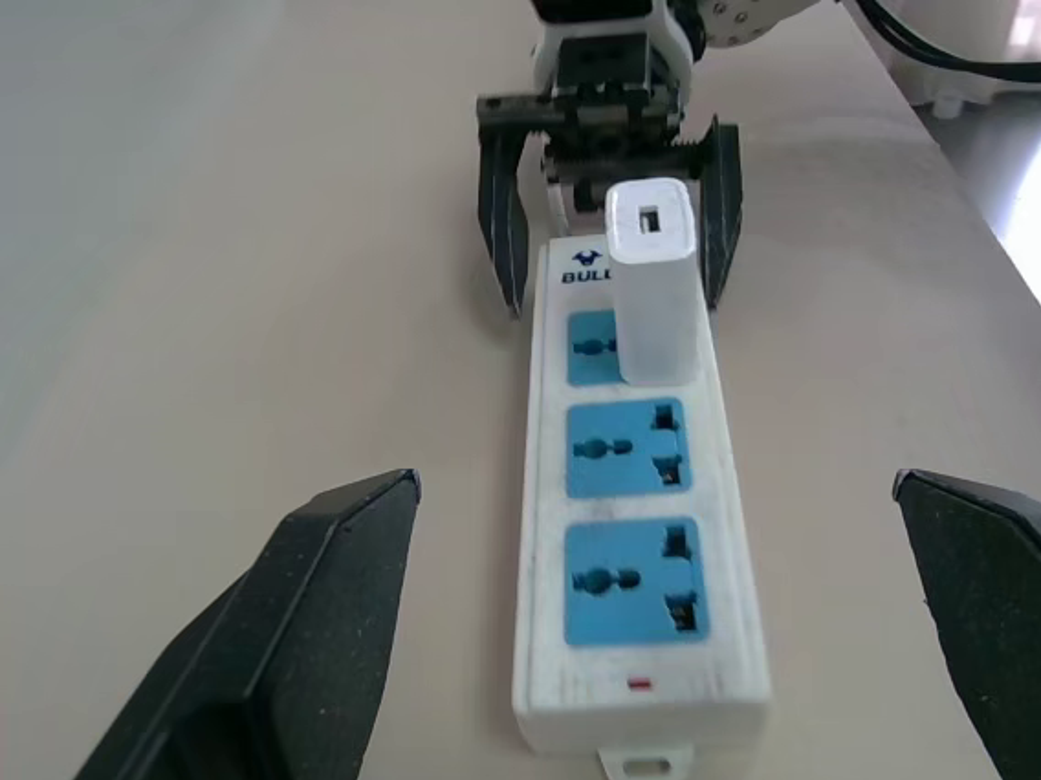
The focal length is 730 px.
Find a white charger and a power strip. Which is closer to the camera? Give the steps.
White charger: pixel (649, 211), depth ≈ 19.9 cm
Power strip: pixel (642, 667), depth ≈ 16.4 cm
Compare the depths: 16.4 < 19.9
Closer: power strip
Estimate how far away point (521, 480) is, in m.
0.24
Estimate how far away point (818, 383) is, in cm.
25.5
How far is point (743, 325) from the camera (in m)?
0.28
